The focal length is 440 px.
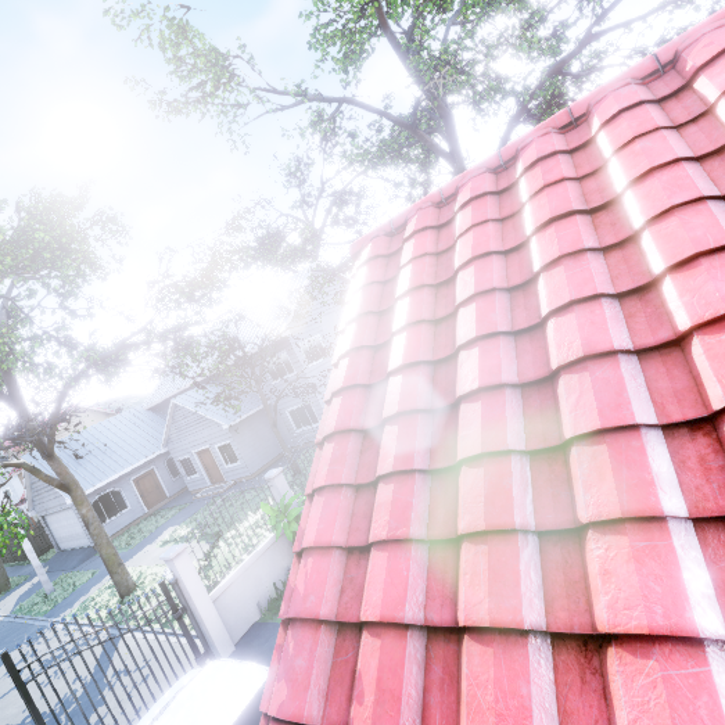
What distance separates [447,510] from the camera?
2.34 m

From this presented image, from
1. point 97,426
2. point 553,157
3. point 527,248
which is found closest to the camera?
point 527,248

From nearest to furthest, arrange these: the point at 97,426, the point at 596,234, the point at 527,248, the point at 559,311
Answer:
the point at 559,311
the point at 596,234
the point at 527,248
the point at 97,426

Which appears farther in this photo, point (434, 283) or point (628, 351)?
point (434, 283)

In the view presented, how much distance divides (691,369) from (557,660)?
1.28m

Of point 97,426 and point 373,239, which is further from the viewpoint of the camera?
point 97,426

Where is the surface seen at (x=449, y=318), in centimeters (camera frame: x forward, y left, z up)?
(317, -61, 32)

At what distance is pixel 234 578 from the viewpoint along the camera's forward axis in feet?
33.3

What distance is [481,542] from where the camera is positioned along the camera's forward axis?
206 cm

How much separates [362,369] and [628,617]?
2187 mm

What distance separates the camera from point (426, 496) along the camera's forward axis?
245 centimetres

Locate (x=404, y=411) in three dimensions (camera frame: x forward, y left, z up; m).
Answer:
(2.81, -0.25, -0.30)

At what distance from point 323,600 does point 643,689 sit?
1.48 meters

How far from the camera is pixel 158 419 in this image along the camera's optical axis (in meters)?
29.9

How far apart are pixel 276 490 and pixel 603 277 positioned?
35.5 feet

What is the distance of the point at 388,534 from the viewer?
2.37 m

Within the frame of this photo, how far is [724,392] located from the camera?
1781mm

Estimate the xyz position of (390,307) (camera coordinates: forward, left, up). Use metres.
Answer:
(3.71, -0.22, 0.46)

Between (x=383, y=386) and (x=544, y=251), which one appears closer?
(x=544, y=251)

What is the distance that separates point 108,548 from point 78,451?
44.0 feet

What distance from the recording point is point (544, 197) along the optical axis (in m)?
3.09

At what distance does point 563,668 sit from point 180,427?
25812 mm

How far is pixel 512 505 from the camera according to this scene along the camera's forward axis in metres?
2.07
